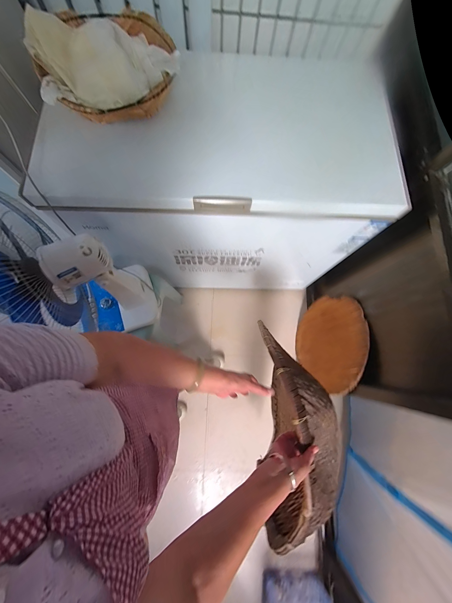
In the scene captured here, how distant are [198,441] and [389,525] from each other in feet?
3.302

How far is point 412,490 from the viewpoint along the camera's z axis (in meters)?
0.762

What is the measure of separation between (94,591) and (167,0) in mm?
1383

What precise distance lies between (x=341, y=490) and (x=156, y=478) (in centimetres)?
135.7

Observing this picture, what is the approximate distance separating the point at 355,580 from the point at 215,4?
2.423 m

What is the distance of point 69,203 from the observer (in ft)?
2.030

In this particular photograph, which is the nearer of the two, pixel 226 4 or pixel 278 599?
pixel 226 4

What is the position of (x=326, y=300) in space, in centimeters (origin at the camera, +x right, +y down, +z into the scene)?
(51.8, -0.6, 117.2)

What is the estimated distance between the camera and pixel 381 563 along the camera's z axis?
1.056 m

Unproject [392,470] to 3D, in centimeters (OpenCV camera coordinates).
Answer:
(64.3, 65.4, 87.7)

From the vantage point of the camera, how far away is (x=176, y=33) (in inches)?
32.27

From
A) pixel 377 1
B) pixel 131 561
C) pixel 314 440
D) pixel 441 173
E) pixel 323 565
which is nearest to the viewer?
pixel 131 561

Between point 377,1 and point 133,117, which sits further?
point 377,1

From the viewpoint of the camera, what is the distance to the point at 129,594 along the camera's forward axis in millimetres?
189

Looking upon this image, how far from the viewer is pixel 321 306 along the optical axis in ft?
3.961

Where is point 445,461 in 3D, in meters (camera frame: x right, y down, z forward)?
(0.701, 0.510, 0.725)

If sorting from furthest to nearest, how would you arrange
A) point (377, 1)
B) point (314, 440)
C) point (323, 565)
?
point (323, 565) → point (377, 1) → point (314, 440)

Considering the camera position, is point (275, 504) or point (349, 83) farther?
point (349, 83)

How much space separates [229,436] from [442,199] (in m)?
1.371

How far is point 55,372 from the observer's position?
0.234 m

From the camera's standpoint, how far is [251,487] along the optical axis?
411mm

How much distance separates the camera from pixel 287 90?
2.979 feet

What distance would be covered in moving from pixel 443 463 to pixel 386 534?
70.8 cm
